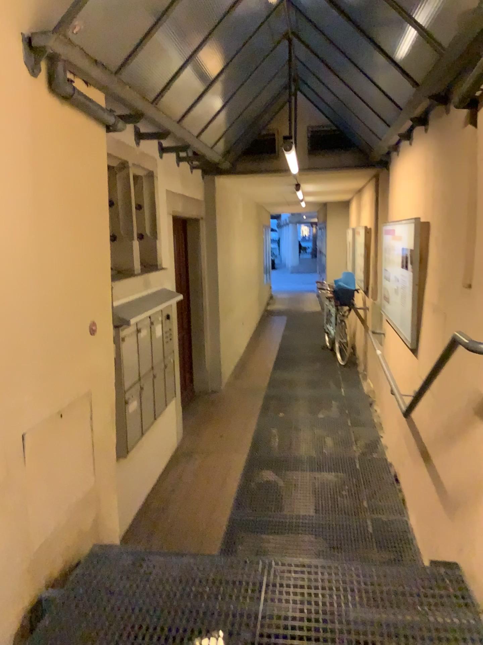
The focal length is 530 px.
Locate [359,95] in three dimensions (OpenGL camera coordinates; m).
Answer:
(0.88, 1.62, -3.94)

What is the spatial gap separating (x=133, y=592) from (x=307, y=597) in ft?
2.27

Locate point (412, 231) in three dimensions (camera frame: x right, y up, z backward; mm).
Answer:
(1186, 575, -3674)

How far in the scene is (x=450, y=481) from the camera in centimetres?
268

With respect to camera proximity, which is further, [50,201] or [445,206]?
[445,206]

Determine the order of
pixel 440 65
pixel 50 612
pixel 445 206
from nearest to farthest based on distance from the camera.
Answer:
pixel 50 612
pixel 440 65
pixel 445 206

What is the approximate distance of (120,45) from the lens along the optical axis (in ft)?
7.82

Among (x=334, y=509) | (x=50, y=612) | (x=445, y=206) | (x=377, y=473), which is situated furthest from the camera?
(x=377, y=473)

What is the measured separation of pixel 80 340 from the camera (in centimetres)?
250

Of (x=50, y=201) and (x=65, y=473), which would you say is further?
(x=65, y=473)

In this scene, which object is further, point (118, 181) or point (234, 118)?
point (234, 118)

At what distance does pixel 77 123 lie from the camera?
2.45 metres

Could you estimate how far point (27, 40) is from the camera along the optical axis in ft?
6.57

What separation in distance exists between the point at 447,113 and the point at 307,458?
2910 millimetres

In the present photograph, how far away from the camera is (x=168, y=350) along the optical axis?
447cm

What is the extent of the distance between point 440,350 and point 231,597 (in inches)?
63.4

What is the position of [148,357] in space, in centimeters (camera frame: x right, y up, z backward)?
(-66, -30, -381)

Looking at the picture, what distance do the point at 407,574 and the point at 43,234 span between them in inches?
80.3

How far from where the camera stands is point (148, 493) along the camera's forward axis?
13.0ft

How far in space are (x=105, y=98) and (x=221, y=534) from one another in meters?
2.67

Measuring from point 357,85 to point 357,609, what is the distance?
131 inches

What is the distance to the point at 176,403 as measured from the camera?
4.84 metres

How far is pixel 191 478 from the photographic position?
13.8 ft
